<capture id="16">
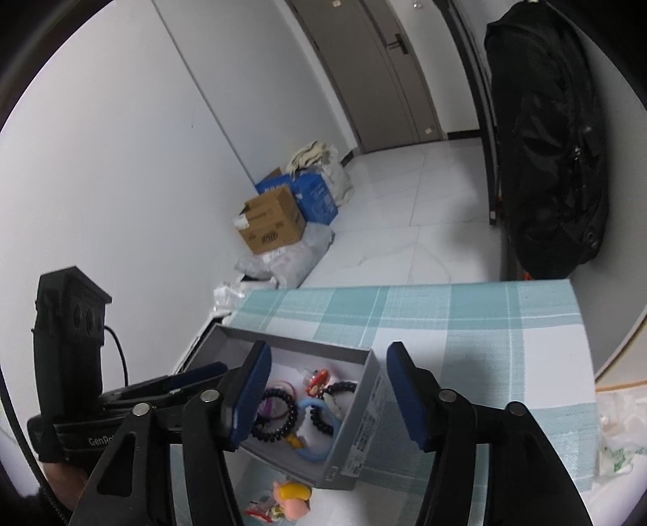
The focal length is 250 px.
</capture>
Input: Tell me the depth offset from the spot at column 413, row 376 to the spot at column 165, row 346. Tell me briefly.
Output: by 747mm
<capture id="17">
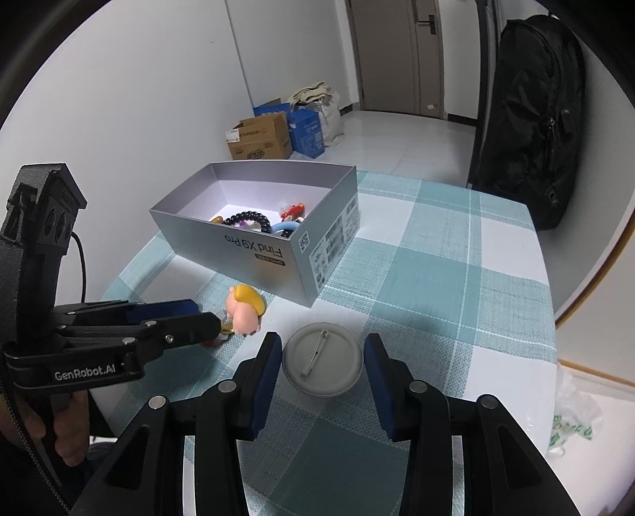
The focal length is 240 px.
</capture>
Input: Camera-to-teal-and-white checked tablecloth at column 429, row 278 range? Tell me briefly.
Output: It's about 171mm away.
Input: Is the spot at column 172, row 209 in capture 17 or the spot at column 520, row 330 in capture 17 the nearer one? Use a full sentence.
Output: The spot at column 520, row 330 in capture 17 is closer to the camera.
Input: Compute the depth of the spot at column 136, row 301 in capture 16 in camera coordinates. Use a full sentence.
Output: The camera is 729mm from the spot at column 136, row 301 in capture 16.
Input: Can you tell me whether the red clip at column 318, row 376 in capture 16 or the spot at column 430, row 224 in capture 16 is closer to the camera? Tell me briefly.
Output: Closer: the red clip at column 318, row 376 in capture 16
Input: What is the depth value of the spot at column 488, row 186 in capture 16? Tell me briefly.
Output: Its depth is about 734mm.
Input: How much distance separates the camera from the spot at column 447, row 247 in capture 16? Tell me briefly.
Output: It's roughly 880mm from the lens.
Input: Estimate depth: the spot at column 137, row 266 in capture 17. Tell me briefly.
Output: I'd say 234mm.
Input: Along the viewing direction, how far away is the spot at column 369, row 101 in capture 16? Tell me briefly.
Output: I'd estimate 1821mm.
